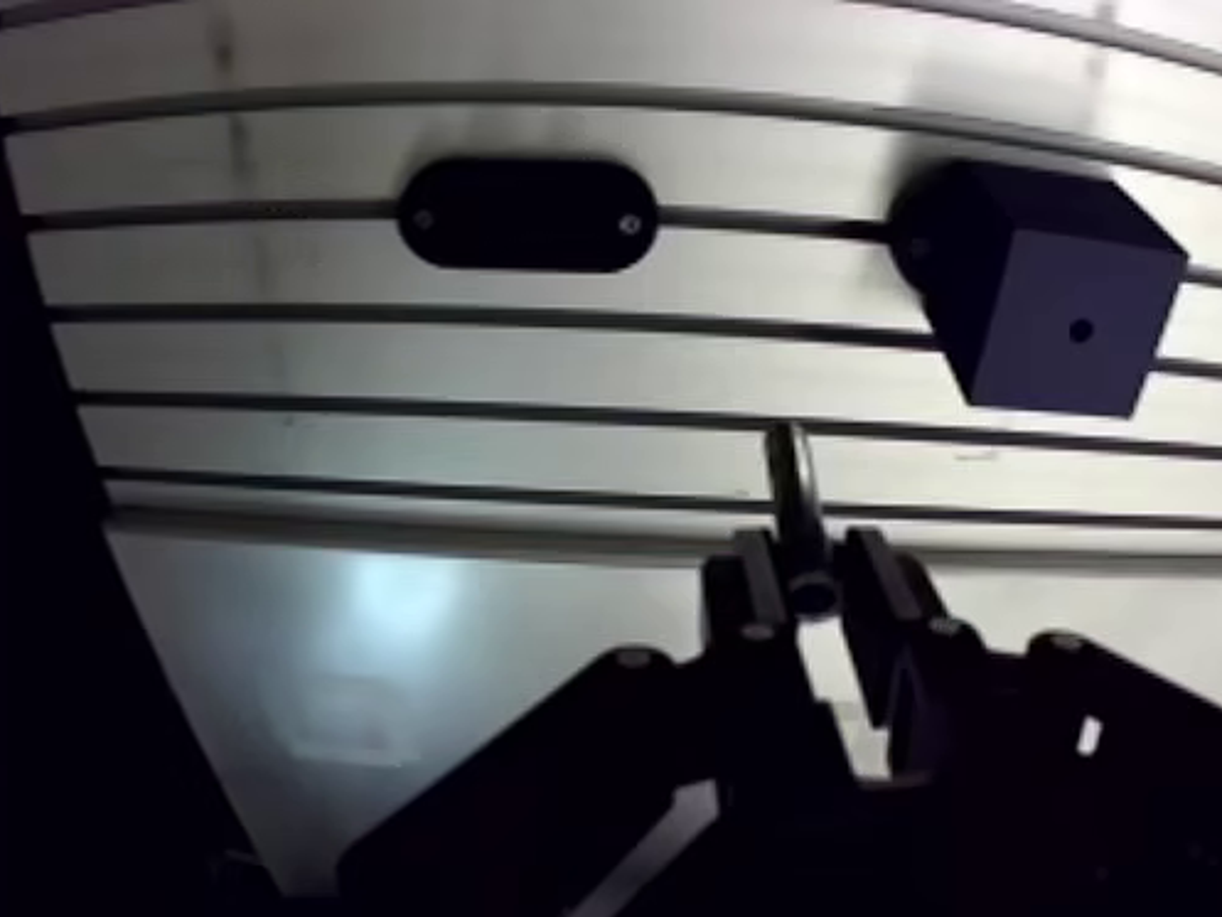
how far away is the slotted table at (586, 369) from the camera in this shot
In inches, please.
16.4 inches
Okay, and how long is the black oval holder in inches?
4.1 inches
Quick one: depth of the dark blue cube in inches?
12.1 inches
